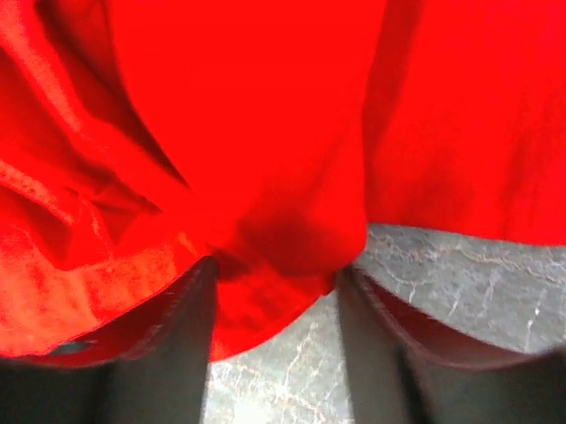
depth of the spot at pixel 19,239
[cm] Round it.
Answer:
15 cm
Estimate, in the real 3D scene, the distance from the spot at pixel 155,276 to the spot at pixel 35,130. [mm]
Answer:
61 mm
